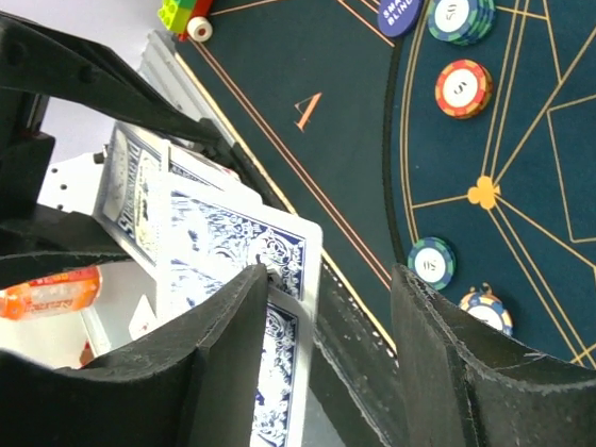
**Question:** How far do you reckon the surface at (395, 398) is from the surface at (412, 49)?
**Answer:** around 298 mm

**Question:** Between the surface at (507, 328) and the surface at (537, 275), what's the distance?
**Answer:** around 42 mm

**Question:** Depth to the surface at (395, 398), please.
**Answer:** around 404 mm

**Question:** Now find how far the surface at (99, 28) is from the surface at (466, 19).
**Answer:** around 524 mm

